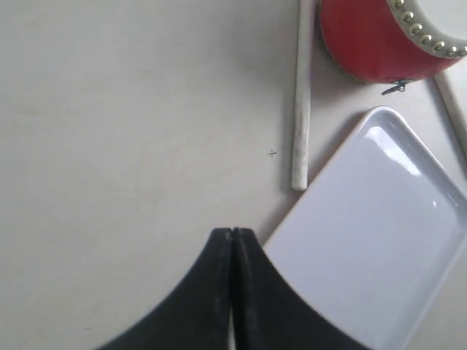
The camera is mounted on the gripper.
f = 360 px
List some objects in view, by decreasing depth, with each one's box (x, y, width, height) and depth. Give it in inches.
1. white plastic tray: [265, 106, 202, 244]; 14.5 in
2. wooden drumstick: [291, 0, 24, 191]; 13.6 in
3. red drum: [320, 0, 147, 82]; 11.4 in

